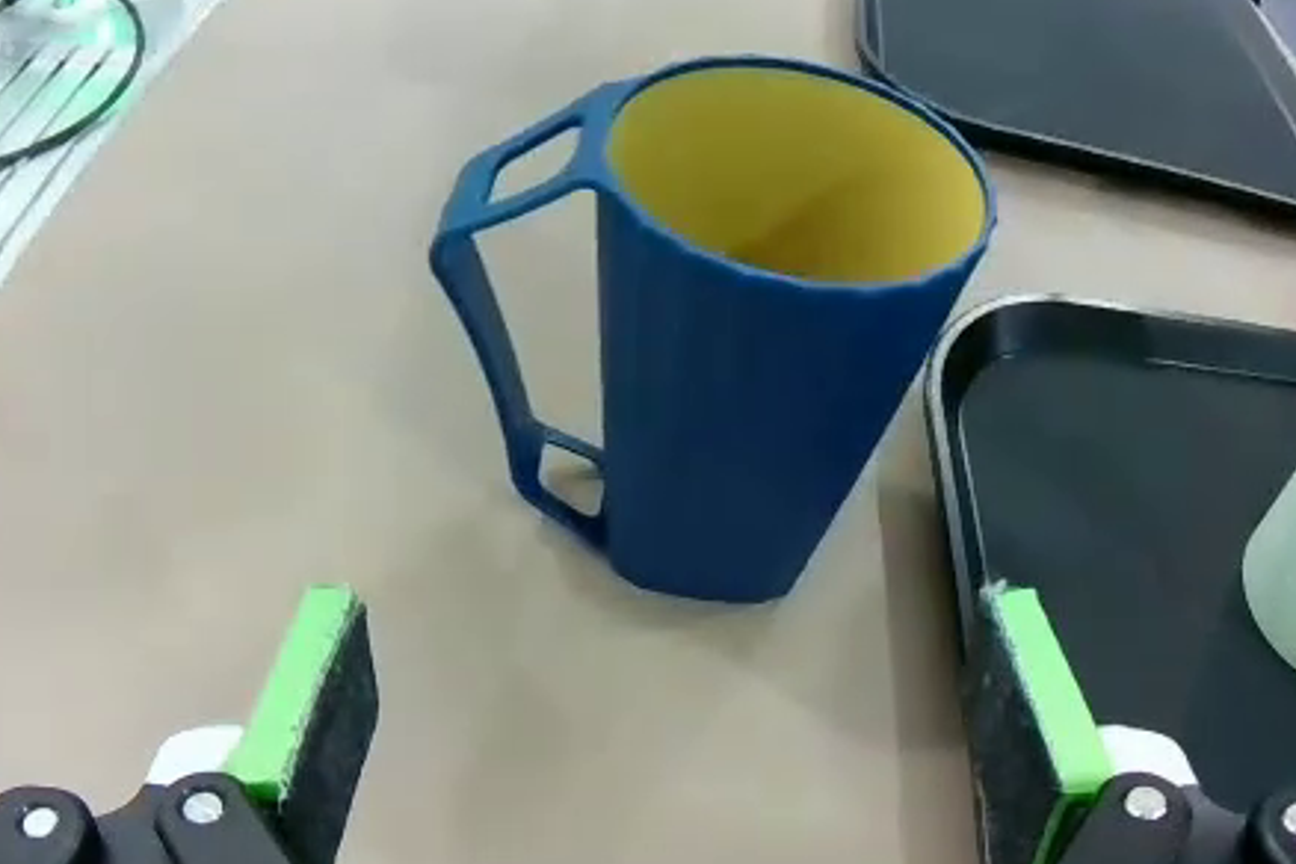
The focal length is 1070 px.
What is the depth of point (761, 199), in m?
0.246
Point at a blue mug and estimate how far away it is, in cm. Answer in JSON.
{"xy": [794, 214], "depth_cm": 24.8}
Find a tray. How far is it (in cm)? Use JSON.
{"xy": [1075, 36], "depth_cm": 53.0}
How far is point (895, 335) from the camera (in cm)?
18.6
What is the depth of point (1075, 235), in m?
0.399
